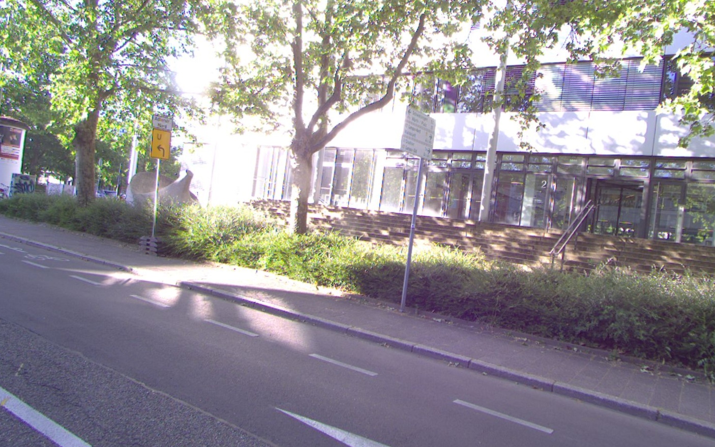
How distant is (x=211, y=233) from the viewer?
12925 millimetres

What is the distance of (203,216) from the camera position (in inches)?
537

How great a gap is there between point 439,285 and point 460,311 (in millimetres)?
706

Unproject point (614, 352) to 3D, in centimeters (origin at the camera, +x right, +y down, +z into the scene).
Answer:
(388, 188, 723)

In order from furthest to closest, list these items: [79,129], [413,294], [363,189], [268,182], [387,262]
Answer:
1. [363,189]
2. [268,182]
3. [79,129]
4. [387,262]
5. [413,294]

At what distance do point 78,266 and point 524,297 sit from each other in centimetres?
920

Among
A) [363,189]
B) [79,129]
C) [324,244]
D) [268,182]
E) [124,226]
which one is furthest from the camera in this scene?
[363,189]

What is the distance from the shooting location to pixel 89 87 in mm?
17876

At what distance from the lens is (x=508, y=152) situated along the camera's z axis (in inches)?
858

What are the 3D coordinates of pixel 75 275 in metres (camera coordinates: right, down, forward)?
(-5.20, 0.94, 9.85)

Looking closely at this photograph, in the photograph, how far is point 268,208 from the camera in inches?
924

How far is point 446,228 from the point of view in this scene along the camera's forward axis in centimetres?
1797

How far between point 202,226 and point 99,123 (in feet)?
35.6

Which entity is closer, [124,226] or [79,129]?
[124,226]

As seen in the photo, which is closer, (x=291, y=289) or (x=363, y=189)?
(x=291, y=289)

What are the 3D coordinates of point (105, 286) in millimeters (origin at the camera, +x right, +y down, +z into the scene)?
(-4283, 1037, 9031)

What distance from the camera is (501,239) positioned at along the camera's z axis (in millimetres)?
16368

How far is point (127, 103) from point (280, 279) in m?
15.7

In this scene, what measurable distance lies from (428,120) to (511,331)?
3.88m

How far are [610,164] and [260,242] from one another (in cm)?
1853

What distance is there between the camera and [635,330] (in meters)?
7.00

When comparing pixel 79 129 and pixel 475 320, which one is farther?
pixel 79 129

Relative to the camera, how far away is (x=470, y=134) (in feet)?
74.9
